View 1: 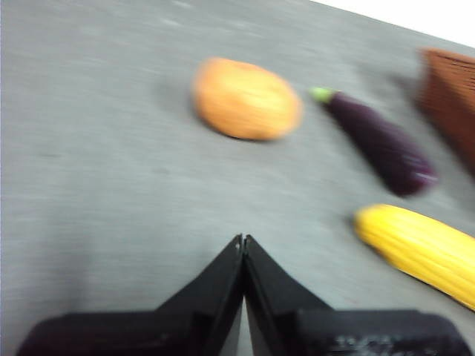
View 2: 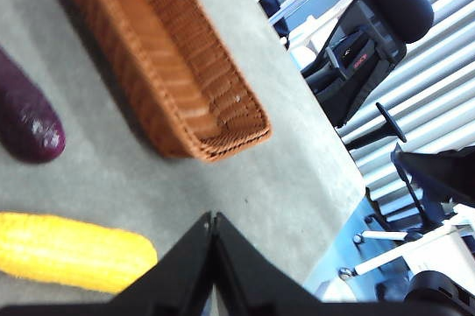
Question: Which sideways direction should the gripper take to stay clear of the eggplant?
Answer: Right.

